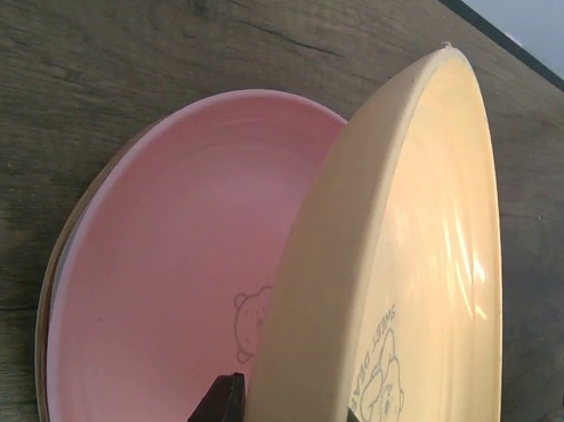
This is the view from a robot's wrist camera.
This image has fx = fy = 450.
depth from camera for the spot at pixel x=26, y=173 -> 15.4 cm
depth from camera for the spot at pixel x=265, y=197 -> 19.4 cm
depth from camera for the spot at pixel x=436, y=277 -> 18.7 cm
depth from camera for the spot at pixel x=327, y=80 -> 27.0 cm
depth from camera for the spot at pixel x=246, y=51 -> 22.9 cm
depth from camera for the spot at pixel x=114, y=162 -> 17.0 cm
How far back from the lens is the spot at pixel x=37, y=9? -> 16.3 cm
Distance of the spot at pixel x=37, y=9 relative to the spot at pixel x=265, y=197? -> 11.1 cm
